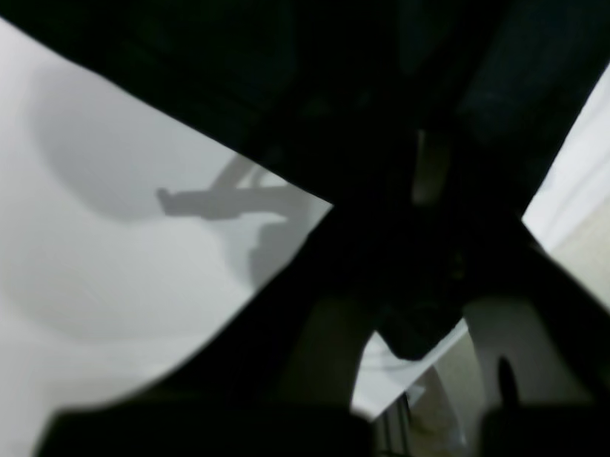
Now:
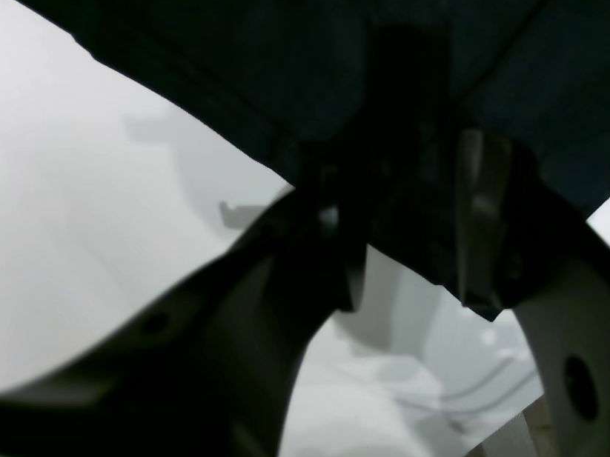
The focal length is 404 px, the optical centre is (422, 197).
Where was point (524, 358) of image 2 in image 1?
hidden
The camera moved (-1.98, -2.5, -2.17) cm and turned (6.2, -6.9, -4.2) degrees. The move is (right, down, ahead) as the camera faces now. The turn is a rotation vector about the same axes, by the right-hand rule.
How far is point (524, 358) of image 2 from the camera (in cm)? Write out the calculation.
Same point in image 1: hidden, so can't triangulate
Depth by eye ~ 24.2 cm
